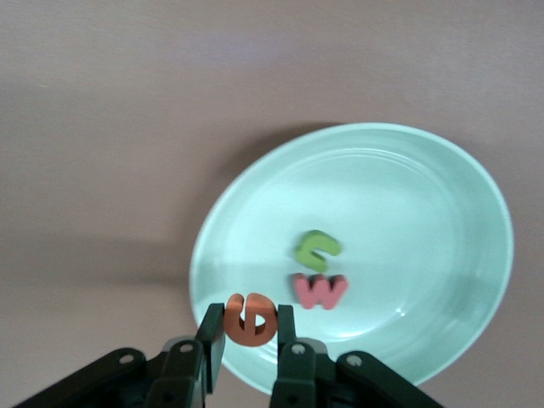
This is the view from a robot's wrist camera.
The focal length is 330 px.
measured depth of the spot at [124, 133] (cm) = 18.5
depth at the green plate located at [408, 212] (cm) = 21.2
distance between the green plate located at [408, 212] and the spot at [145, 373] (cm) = 17.3
